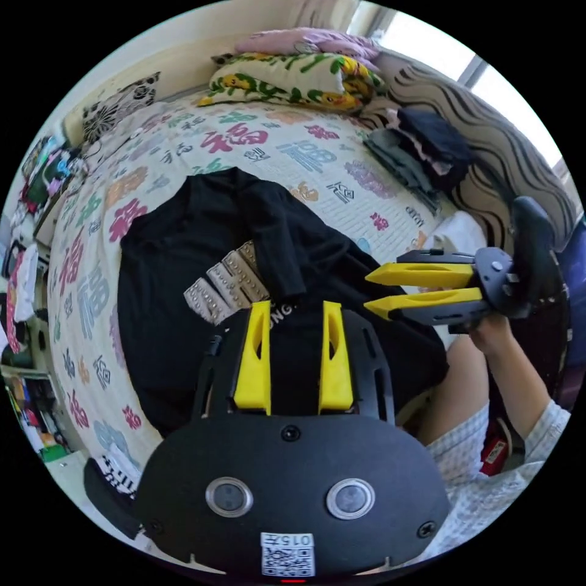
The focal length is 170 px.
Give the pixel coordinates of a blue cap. Not found
